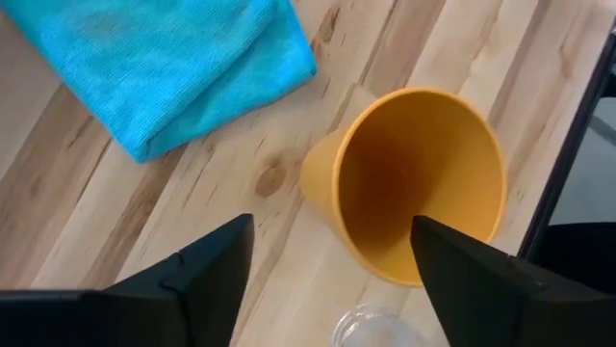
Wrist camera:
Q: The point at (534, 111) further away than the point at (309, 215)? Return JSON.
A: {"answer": true}
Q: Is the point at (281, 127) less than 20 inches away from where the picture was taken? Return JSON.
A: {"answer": true}
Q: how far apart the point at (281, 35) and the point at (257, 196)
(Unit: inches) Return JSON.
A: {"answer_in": 4.7}
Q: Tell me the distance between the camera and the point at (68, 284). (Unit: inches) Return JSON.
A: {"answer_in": 7.9}
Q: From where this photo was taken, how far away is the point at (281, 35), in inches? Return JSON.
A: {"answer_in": 9.0}
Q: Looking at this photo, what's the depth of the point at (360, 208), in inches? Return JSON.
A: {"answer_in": 9.8}
